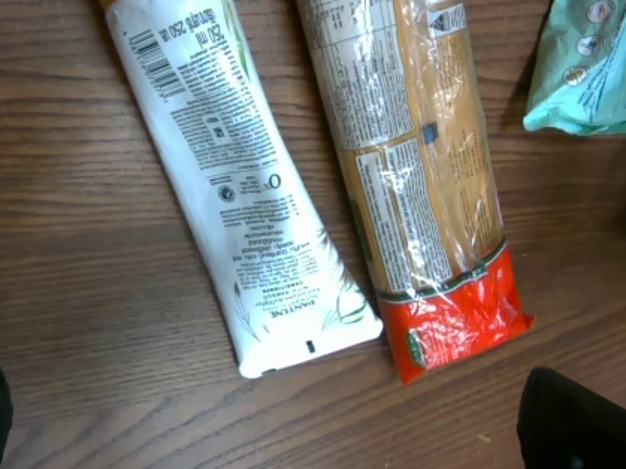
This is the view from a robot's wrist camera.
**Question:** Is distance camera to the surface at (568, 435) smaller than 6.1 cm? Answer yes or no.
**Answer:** no

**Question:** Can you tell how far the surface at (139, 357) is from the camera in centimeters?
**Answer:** 23.5

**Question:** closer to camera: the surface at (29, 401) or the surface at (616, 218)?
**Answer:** surface at (29, 401)

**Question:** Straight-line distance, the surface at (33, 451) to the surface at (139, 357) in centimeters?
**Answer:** 6.7

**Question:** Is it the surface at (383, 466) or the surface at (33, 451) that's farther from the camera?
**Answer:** surface at (383, 466)

